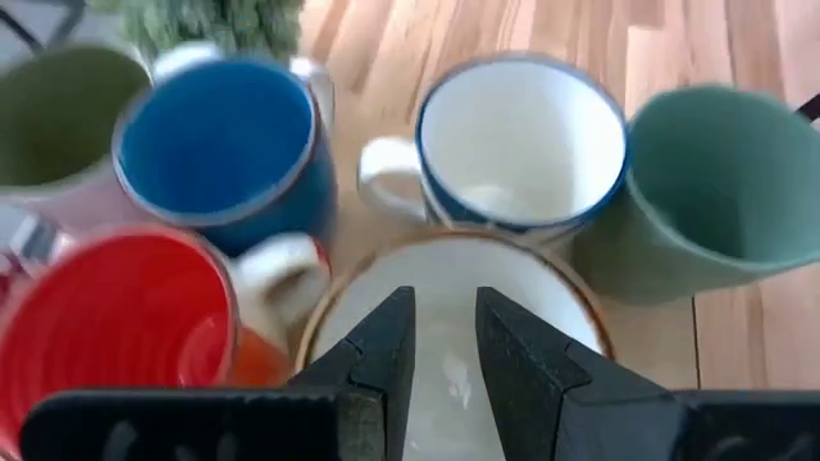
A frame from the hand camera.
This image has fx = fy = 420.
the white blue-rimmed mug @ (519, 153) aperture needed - 3 in
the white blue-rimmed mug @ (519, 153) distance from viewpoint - 7 in
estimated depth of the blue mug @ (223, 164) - 9 in
